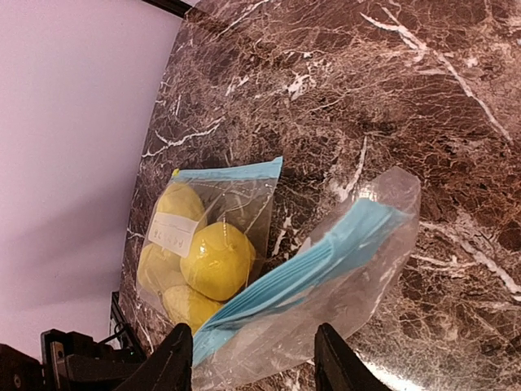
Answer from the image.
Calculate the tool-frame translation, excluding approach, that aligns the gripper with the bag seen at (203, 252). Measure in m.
left: 0.040 metres / down: 0.047 metres
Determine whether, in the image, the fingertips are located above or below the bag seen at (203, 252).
below
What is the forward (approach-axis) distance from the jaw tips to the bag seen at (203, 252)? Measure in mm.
116 millimetres
